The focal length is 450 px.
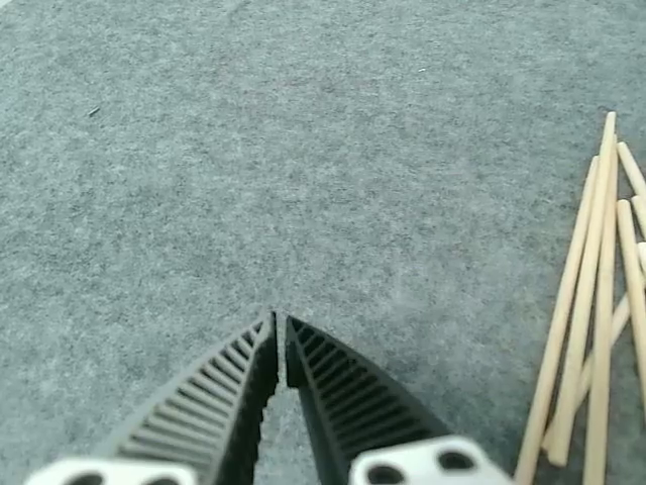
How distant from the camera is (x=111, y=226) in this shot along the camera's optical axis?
0.210 metres

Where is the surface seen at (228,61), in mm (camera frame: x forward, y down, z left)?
(259, -104, 53)

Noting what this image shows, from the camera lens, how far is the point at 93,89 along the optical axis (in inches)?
10.16

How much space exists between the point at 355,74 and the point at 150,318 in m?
0.161

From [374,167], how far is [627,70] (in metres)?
0.136

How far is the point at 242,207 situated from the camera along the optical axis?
0.208 m

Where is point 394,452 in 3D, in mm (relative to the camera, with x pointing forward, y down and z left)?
(74, 33, -12)

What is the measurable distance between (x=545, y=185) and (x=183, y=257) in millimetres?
161

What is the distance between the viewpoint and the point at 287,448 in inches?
6.18

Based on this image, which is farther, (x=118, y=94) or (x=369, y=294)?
(x=118, y=94)

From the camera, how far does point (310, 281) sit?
0.186 meters

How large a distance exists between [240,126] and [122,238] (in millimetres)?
81

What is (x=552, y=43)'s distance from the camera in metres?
0.239

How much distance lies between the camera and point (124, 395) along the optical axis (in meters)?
0.169

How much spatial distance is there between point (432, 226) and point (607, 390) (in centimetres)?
8.5

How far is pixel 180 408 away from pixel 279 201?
5.08 inches

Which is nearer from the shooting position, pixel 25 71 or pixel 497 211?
pixel 497 211

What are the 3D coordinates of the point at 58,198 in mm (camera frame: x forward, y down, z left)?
(221, -22, 127)

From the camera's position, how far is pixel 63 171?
0.230 m

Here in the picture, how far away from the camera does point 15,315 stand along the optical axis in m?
0.191

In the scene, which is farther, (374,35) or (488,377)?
(374,35)
